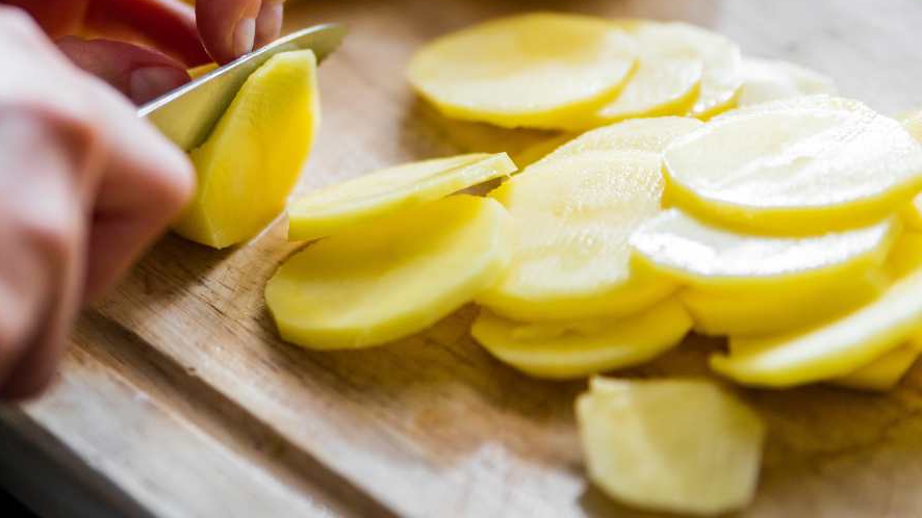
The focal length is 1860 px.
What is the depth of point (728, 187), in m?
0.469
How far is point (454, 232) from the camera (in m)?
0.481
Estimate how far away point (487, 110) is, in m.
0.546
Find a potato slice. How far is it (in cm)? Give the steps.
Pixel: (756, 254)
Edges: (636, 251), (886, 256)
Span in pixels = sqrt((886 - 636)**2 + (256 - 251)**2) = 250 px
True span ~ 6.1 cm
Distance = focal length * true span / span in pixels = 1860 * 6.1 / 250 = 45.4 cm
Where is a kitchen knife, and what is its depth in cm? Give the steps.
Pixel: (223, 86)
Edges: (155, 126), (342, 24)
Span in pixels = sqrt((342 - 155)**2 + (126 - 24)**2) = 213 px
True span ~ 5.8 cm
Distance = focal length * true span / span in pixels = 1860 * 5.8 / 213 = 50.6 cm
